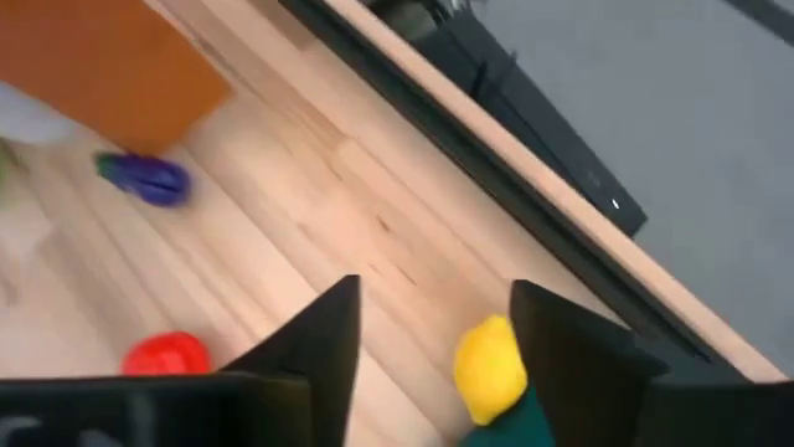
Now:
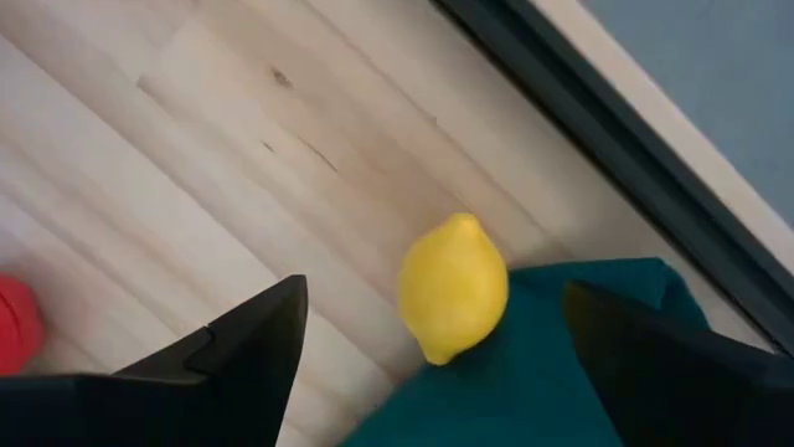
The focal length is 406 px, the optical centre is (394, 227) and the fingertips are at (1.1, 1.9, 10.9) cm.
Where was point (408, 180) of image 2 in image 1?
[460, 291]
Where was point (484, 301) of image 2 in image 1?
[512, 375]
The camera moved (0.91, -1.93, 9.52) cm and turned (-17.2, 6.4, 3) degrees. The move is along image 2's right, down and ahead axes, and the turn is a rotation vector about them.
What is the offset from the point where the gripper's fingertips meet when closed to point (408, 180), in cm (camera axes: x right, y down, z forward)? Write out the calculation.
Same point in image 1: (460, 291)
Lens distortion: small, but the shift is too small to rely on once the turn is undone
Depth by eye ≈ 18.4 cm
Right of the camera = (x − centre x) × depth / focal length = (408 − 394) × 18.4 / 406 = 0.6 cm
Down from the camera = (y − centre y) × depth / focal length = (180 − 227) × 18.4 / 406 = -2.1 cm
Offset = (right, down, depth) − fingertips = (0.6, -2.1, 18.4) − (1.1, 1.9, 10.9) = (-0.5, -4.0, 7.5) cm
If I closed now, would that point be between the fingertips? no
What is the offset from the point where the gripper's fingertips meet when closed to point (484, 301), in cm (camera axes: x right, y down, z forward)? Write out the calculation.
Same point in image 1: (512, 375)
Lens distortion: small
With the camera's turn undone = (512, 375) rotated by (17.2, -6.4, -3) degrees = (463, 240)
Shift in y = 240 − 301 = -61 px
Pixels from centre = 240 − 227 = 13 px
Depth = (focal length × move down − pixels from centre × move ahead) / shift = (406 × (-1.93) − 13 × 9.52) / (-61) = (-783.58 − 123.76) / (-61) = -907.34 / (-61) = 14.9 cm
Right of the camera = (x − centre x) × depth / focal length = (484 − 394) × 14.9 / 406 = 3.3 cm
Down from the camera = (y − centre y) × depth / focal length = (301 − 227) × 14.9 / 406 = 2.7 cm
Offset = (right, down, depth) − fingertips = (3.3, 2.7, 14.9) − (1.1, 1.9, 10.9) = (2.2, 0.8, 4.0) cm
If I closed now, would that point be between the fingertips? no
